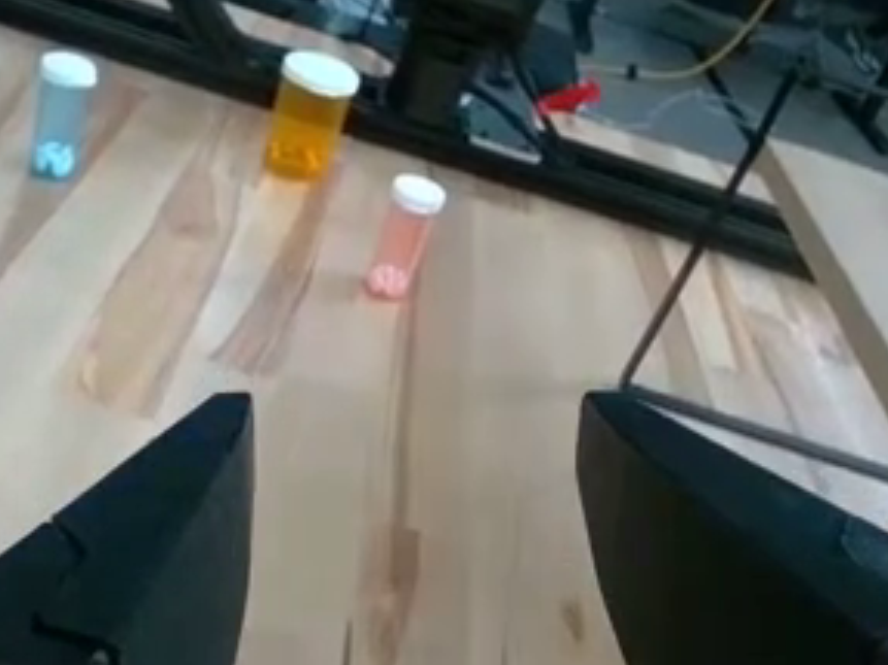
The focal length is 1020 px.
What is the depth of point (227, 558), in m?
0.085
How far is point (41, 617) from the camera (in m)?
0.061
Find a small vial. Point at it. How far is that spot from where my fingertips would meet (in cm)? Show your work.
Where the fingertips would meet: at (444, 454), depth ~ 10.9 cm
Small vial: at (419, 193), depth ~ 50.7 cm
Ahead = object depth - fingertip depth = 50.7 - 10.9 = 39.8 cm
Right of the fingertips ~ 2.6 cm
Down from the fingertips ~ -6.2 cm
Total distance = sqrt(ahead**2 + right**2 + down**2) = sqrt(39.8**2 + 2.6**2 + (-6.2)**2) = 40.4 cm
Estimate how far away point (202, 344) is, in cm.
44.9
